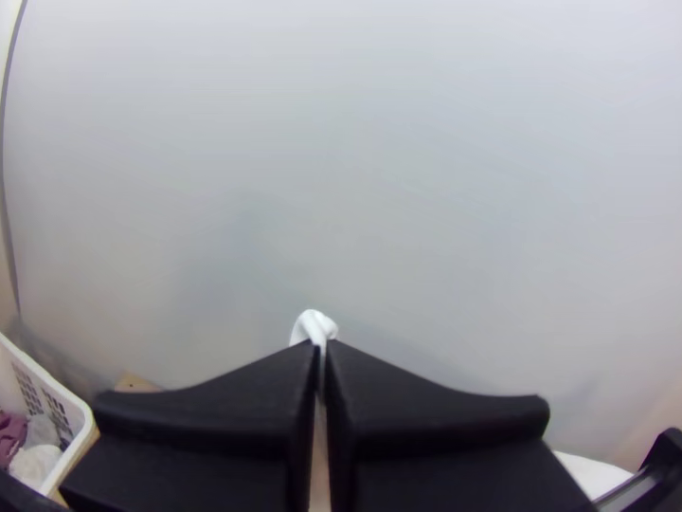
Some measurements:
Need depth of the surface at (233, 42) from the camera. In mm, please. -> 311 mm
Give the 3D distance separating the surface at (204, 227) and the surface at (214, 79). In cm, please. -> 19.3 cm
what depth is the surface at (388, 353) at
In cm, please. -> 47.8 cm
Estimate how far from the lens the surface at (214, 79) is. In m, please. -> 0.329 m
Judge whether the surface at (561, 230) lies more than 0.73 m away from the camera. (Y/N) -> N
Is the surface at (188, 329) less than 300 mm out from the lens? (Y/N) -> N
